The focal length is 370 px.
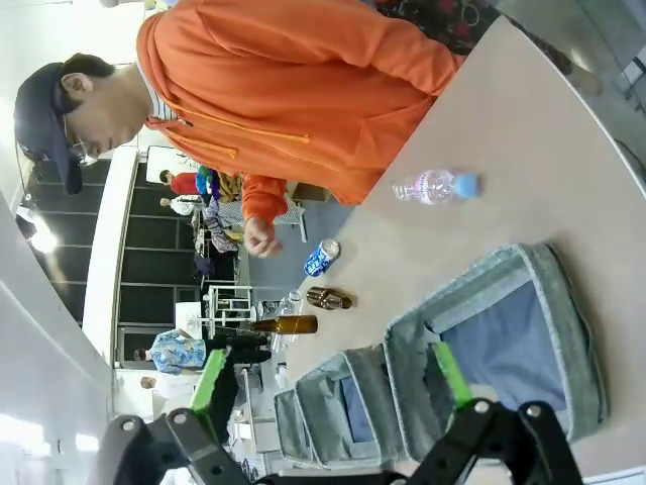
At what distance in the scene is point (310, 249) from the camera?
140.06 inches

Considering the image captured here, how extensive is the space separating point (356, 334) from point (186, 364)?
13.911 feet

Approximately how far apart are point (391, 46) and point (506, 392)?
1.762 feet

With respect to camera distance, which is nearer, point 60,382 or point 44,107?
point 44,107

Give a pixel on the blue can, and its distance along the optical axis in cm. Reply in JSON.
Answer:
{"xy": [321, 258], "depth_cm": 90.3}

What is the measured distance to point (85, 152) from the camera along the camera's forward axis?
0.56 m

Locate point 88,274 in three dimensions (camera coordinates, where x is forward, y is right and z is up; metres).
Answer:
(5.714, -4.320, -0.459)

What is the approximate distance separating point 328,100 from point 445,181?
242mm

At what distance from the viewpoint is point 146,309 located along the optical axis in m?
6.29

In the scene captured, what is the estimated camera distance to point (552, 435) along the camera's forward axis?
0.08 meters

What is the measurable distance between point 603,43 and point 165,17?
153.0 centimetres

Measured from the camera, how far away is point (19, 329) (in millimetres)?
2213

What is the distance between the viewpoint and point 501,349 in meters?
0.42

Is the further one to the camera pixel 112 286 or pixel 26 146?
pixel 112 286

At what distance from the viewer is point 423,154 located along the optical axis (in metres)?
0.60

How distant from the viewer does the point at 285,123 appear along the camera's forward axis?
60.6 centimetres

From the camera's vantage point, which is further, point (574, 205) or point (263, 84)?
point (263, 84)

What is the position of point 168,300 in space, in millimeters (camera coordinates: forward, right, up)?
(6541, -2991, -989)
